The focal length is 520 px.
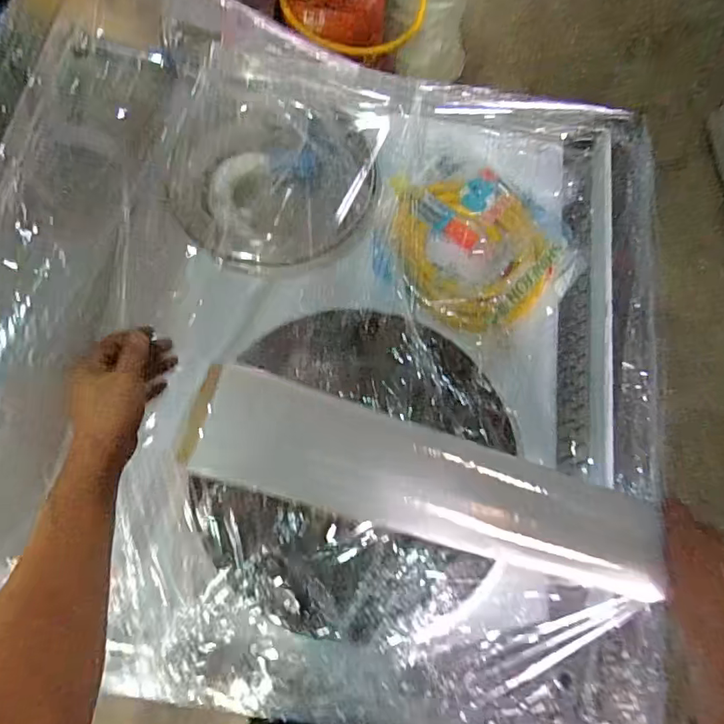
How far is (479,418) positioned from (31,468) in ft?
1.570

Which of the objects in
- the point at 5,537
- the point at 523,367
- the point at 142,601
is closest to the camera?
the point at 5,537

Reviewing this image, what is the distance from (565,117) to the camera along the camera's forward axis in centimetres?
84.0

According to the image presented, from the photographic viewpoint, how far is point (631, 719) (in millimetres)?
568

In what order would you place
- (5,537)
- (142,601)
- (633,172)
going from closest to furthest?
(5,537) < (142,601) < (633,172)

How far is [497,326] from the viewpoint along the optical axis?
2.319 ft

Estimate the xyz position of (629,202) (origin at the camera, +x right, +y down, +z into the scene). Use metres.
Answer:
(0.408, -0.244, 0.793)

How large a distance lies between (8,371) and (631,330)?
2.413ft

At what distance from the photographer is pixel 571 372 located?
2.532ft

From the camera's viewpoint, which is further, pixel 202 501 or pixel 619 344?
pixel 619 344

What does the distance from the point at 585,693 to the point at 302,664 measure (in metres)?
0.316

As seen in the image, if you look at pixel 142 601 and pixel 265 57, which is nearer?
pixel 142 601

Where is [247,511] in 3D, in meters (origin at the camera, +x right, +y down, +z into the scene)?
(-0.127, 0.166, 0.576)

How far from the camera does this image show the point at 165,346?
22.35 inches

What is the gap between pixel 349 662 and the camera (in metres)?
0.567

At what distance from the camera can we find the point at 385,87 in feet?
2.688

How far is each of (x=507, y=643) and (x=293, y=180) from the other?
2.266 feet

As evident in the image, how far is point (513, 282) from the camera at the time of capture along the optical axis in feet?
2.426

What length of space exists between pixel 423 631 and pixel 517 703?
13.1 cm

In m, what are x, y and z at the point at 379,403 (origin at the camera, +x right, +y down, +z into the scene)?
(0.020, 0.049, 0.626)

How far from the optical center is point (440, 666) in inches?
22.20

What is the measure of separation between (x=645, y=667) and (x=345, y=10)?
163.0 cm
